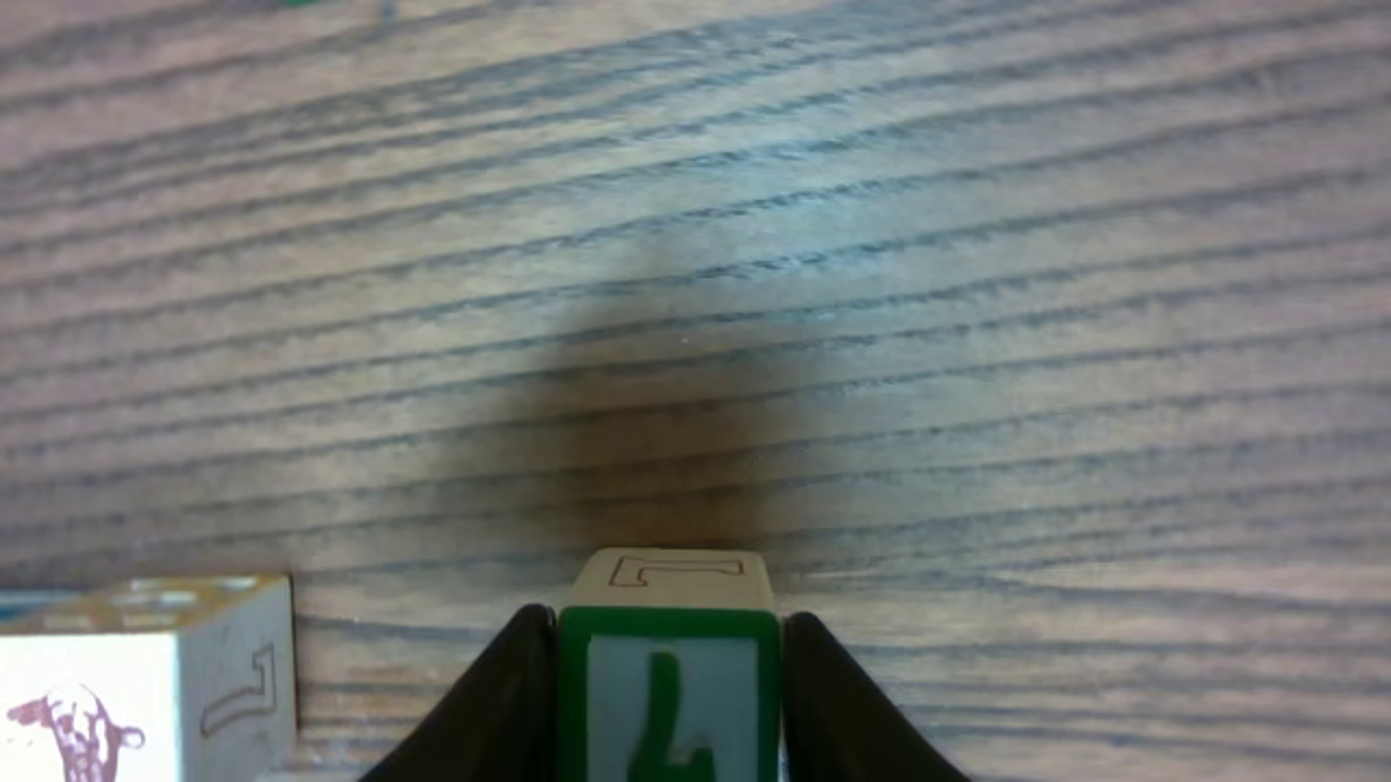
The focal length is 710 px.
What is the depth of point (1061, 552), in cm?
12.1
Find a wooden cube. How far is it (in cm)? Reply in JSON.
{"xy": [146, 665], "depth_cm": 9.5}
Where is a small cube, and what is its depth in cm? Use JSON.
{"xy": [668, 620], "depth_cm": 8.0}
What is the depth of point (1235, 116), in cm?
11.9
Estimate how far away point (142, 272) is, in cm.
12.4
